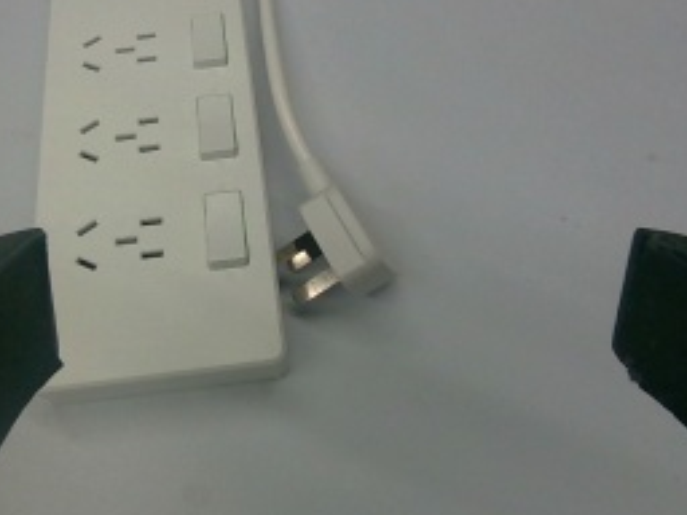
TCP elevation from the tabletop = 11 cm
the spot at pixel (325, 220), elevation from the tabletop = 3 cm
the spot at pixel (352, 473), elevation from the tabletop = 0 cm
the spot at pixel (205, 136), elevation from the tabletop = 3 cm
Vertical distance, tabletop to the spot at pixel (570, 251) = 0 cm
